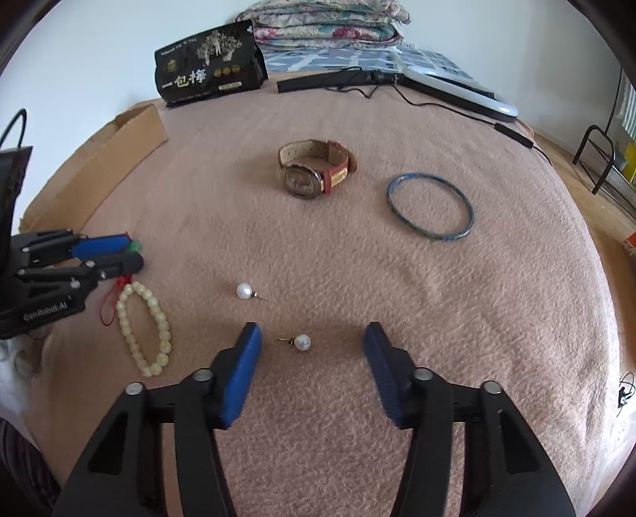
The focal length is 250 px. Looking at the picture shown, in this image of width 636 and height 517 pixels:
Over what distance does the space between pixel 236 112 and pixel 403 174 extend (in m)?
0.265

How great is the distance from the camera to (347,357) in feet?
0.373

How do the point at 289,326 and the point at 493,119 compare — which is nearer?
the point at 289,326

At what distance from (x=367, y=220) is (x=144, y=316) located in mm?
163

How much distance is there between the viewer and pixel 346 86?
0.332 meters

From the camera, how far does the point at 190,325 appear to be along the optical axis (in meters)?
0.128

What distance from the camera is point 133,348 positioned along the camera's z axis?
11.9cm

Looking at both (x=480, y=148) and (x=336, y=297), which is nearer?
(x=336, y=297)

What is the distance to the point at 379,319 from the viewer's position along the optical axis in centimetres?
12.3

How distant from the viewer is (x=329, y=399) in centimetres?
10.3

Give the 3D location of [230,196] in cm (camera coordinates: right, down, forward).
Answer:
(-6.7, -5.5, 18.5)

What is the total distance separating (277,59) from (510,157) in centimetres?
76.2

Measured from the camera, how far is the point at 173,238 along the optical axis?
0.546ft

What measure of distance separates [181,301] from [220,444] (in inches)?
3.47

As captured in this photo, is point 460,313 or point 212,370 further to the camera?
point 460,313

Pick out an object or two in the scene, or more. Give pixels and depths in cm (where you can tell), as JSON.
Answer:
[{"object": "red-strapped watch", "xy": [314, 171], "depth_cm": 16.0}, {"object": "blue bangle", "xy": [431, 207]}]

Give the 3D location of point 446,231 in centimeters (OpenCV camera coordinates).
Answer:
(9.1, -2.3, 14.9)

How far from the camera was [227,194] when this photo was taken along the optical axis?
0.187 metres
